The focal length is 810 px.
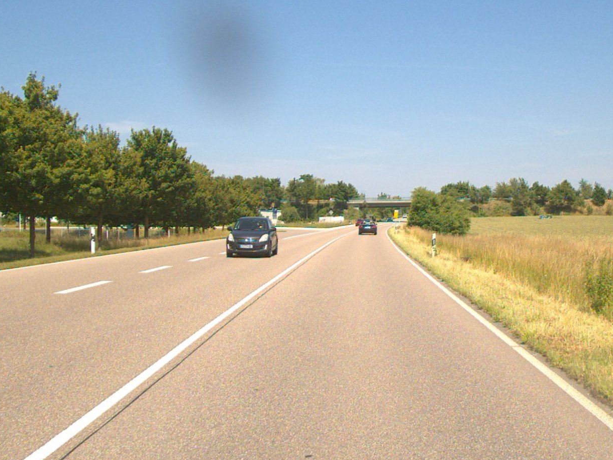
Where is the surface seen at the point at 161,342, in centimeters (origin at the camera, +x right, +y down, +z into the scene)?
(-176, 130, 1007)

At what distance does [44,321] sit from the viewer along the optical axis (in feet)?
39.8

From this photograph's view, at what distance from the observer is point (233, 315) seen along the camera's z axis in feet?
41.5

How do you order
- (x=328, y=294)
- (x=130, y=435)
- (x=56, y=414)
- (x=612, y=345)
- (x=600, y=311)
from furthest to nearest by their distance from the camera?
(x=328, y=294)
(x=600, y=311)
(x=612, y=345)
(x=56, y=414)
(x=130, y=435)

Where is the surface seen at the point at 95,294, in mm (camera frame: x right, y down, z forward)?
(-4061, 1195, 16125)

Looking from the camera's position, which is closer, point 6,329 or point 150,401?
point 150,401

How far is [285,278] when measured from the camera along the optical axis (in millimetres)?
20077

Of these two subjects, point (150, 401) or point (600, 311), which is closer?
point (150, 401)

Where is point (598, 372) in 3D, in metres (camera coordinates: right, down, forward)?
(2.79, 1.30, 7.58)

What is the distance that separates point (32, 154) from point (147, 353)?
30.3 meters

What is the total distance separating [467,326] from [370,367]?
142 inches

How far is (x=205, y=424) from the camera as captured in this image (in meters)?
6.15

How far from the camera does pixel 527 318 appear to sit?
1164cm

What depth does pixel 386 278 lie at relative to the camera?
818 inches

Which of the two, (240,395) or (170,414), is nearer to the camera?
(170,414)

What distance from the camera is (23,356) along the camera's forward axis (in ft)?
29.8

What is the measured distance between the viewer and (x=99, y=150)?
40.4 m

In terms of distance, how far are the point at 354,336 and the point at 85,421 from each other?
4824mm

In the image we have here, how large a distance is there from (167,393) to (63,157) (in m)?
33.0

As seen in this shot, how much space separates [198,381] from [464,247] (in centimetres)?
2786

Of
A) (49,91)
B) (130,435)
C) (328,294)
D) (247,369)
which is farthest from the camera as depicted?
(49,91)

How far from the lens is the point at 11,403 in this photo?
687 centimetres

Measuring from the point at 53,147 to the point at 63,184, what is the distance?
172 cm
